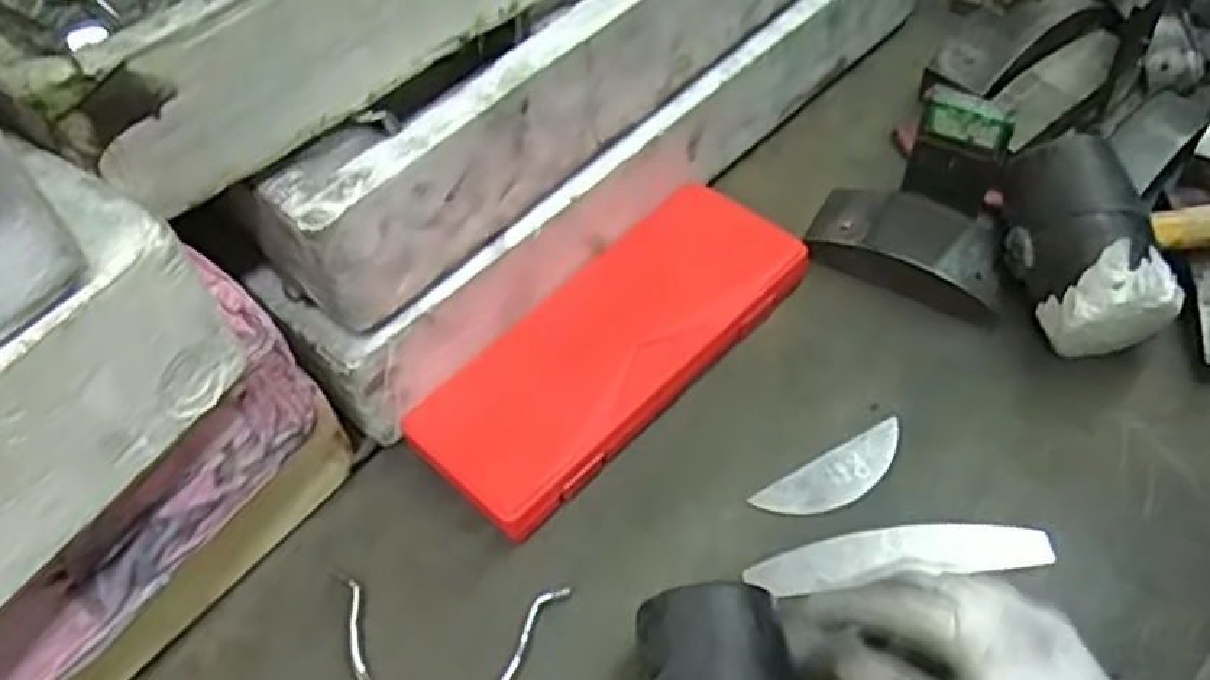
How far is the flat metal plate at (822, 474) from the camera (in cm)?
54.1
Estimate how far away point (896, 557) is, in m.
0.504
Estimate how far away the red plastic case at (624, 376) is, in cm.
57.6
